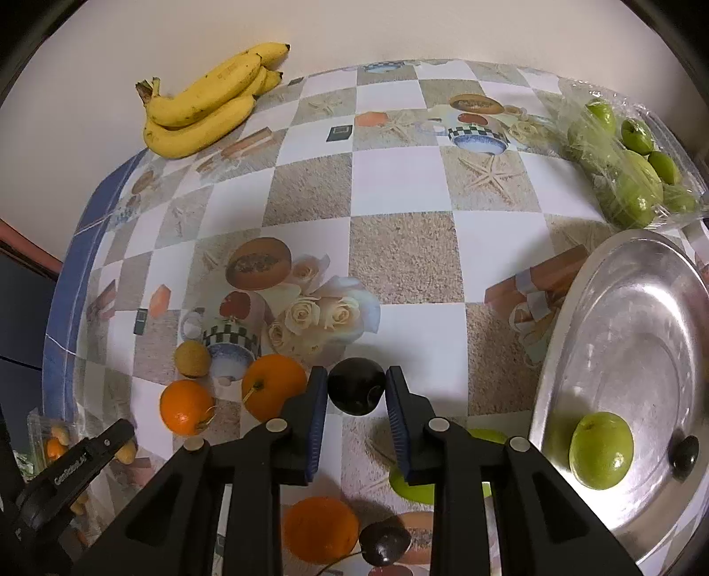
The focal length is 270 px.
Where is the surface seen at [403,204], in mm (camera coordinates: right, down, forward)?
(33, -66, 168)

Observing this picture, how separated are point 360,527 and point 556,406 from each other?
0.129 metres

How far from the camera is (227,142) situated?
24.7 cm

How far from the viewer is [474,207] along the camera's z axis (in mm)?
157

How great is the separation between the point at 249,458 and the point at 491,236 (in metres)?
0.167

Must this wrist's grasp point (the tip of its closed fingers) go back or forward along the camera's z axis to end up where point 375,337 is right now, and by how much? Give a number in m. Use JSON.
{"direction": "forward", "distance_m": 0.019}

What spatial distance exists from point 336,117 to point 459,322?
213 millimetres

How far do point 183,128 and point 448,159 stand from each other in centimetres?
30.8

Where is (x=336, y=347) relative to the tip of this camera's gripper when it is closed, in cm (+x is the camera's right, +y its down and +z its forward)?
(-1.0, -1.2, 2.2)

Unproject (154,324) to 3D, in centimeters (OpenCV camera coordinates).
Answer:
(-17.1, 1.7, 18.8)

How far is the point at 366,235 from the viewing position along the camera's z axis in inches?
6.58

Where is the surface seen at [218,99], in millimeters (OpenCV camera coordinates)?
(-151, -229, 211)

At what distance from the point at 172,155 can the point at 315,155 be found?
21.7cm

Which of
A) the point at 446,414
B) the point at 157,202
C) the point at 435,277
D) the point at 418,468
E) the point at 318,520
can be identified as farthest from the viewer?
the point at 157,202

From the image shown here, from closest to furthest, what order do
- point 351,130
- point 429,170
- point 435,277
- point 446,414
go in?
point 446,414, point 435,277, point 429,170, point 351,130

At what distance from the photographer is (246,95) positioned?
23.0 cm

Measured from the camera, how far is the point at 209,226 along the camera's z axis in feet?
0.665

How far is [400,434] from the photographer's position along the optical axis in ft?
0.271

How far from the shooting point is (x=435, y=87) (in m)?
0.203

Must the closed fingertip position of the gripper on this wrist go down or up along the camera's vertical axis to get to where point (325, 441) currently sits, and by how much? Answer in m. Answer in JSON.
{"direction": "down", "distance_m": 0.040}

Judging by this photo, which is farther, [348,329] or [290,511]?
[348,329]

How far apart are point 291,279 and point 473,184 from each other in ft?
0.460

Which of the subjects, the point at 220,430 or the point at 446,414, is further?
the point at 220,430

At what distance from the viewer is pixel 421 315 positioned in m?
0.146

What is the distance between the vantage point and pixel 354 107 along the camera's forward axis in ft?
0.699

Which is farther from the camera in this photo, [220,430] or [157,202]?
[157,202]

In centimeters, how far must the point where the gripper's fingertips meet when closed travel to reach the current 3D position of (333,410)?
2.8
